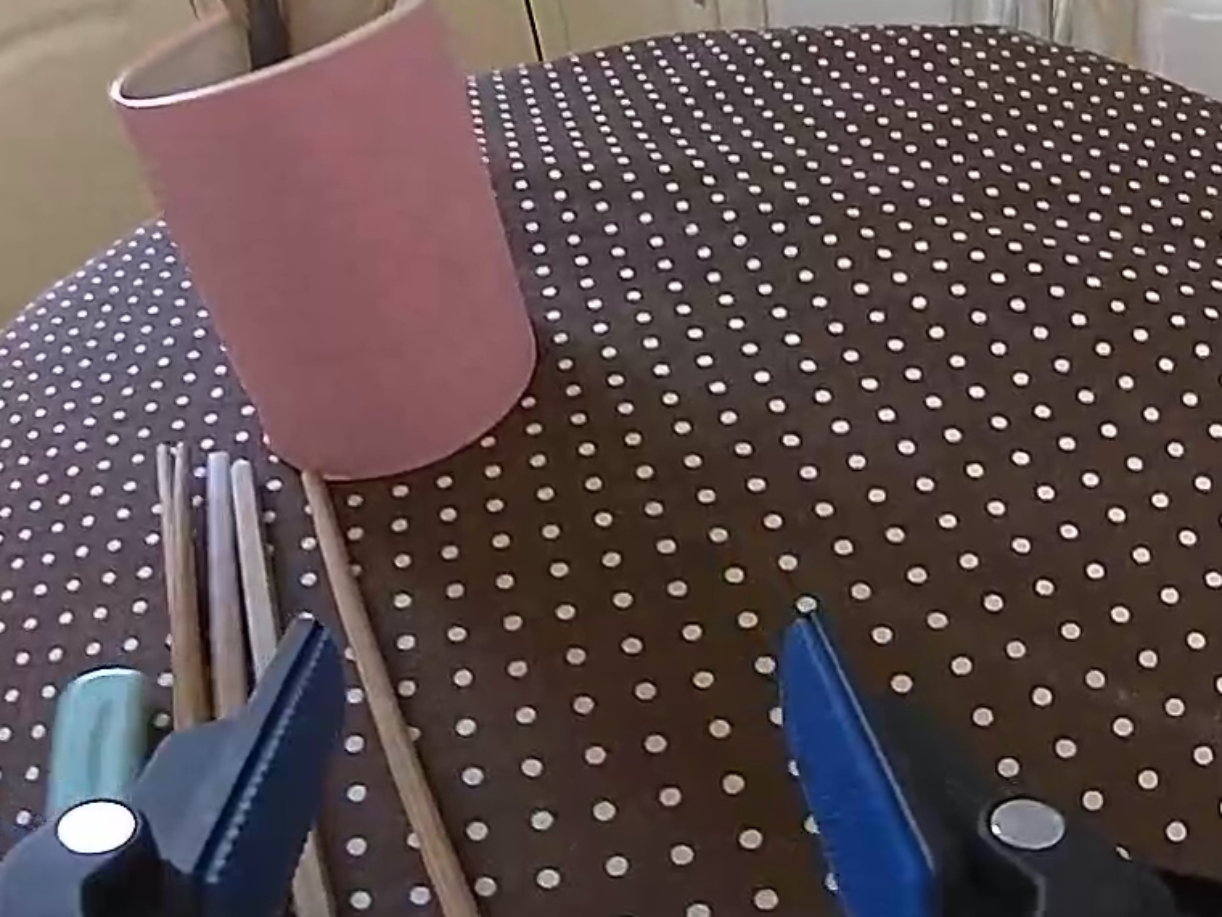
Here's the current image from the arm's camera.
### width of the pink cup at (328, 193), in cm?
7.4 centimeters.

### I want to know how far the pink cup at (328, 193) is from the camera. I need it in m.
0.202 meters.

